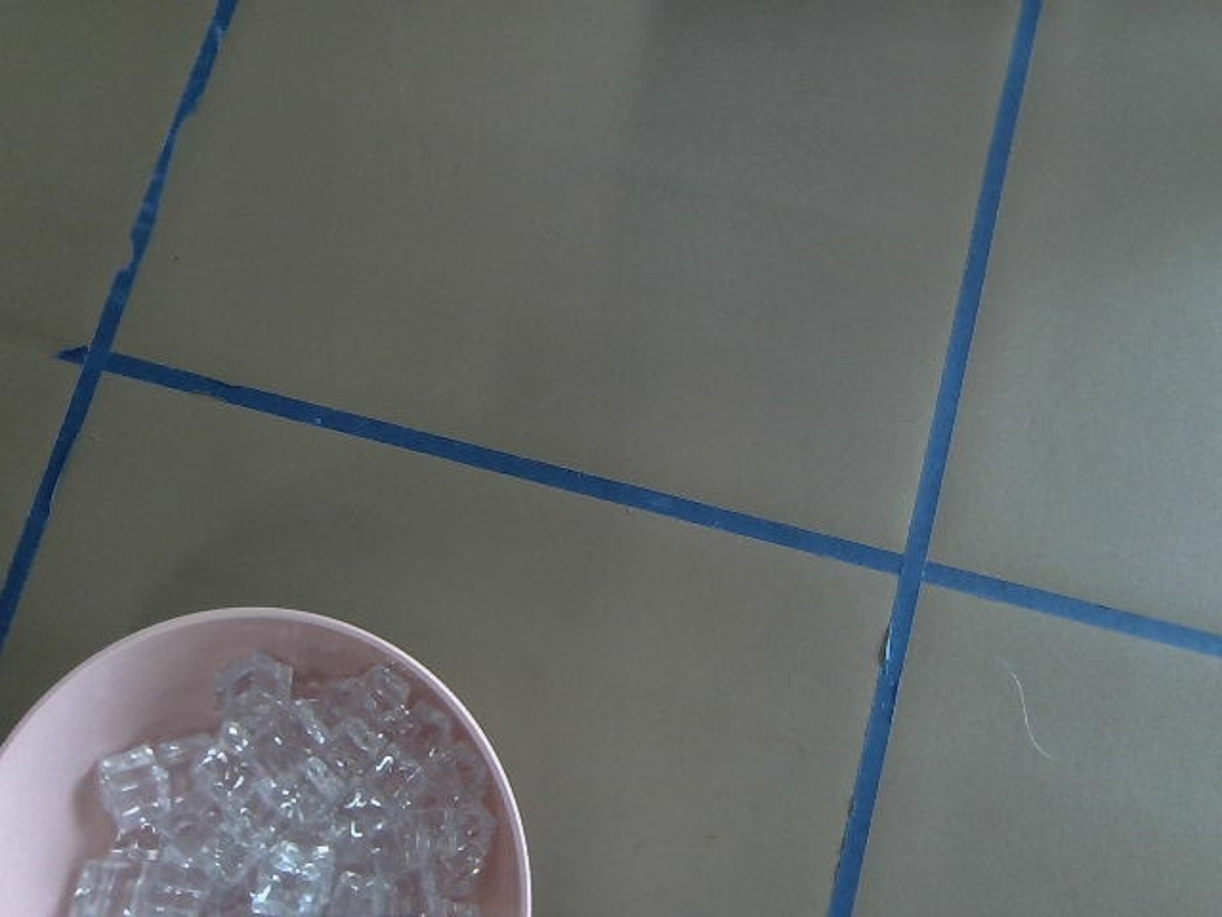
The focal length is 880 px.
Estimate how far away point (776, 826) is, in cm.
39.3
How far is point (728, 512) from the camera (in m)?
0.414
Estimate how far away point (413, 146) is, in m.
0.442
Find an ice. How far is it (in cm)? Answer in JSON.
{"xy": [134, 782], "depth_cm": 35.4}
